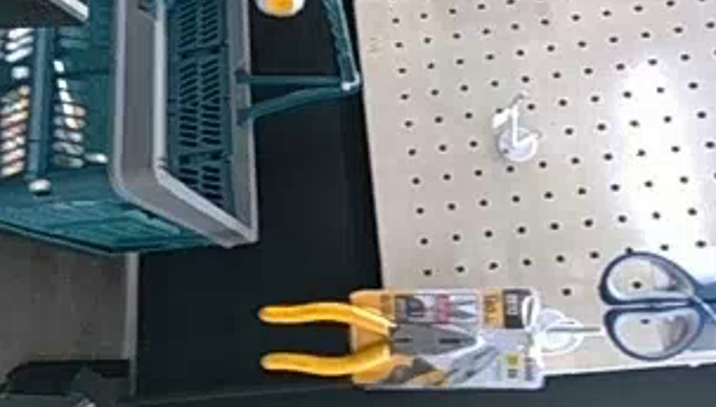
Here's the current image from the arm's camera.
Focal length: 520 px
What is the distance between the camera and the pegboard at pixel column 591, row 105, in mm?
around 488 mm
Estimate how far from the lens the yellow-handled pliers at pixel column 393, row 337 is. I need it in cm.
around 37.2 cm
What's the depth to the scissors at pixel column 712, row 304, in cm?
around 35.4 cm
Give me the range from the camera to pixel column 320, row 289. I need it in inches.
around 19.6 in
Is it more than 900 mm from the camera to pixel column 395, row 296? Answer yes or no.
no
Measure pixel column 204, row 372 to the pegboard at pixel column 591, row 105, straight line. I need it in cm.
around 45.1 cm
